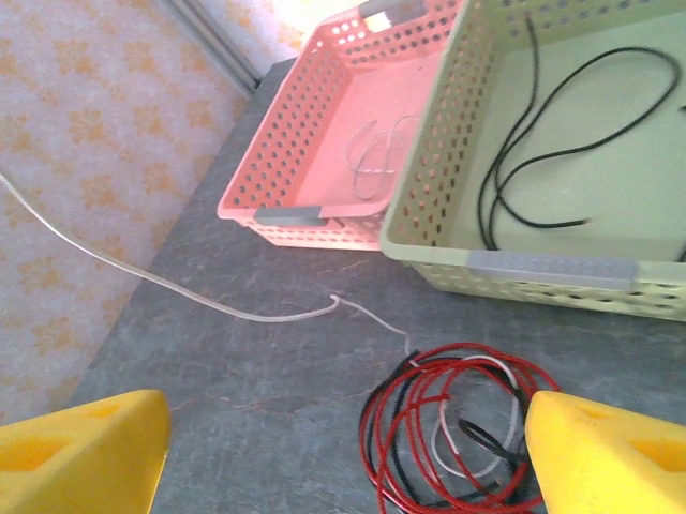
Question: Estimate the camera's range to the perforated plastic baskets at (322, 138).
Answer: roughly 0.523 m

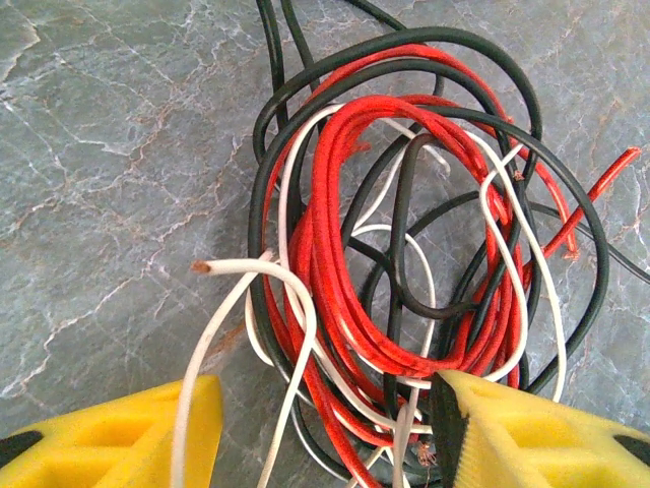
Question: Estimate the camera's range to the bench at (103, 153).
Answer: roughly 0.104 m

